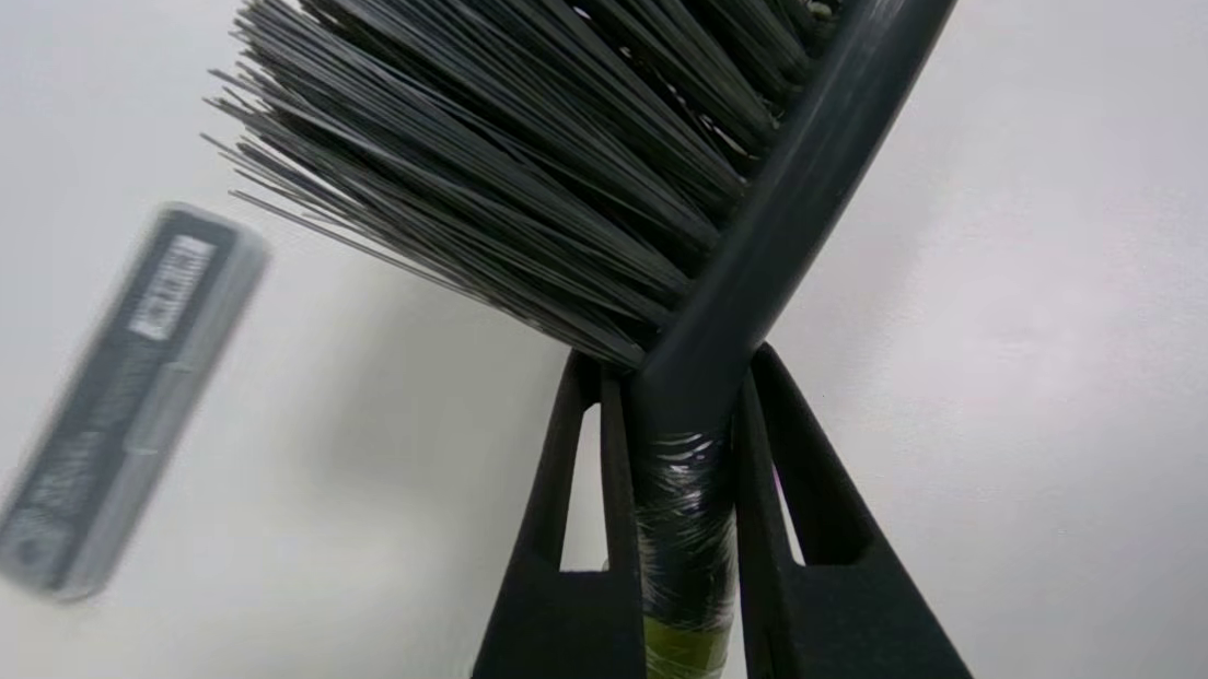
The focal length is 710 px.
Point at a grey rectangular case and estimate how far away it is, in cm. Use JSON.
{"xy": [120, 393], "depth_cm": 22.6}
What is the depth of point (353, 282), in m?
0.240
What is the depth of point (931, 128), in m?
0.225
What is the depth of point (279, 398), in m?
0.234
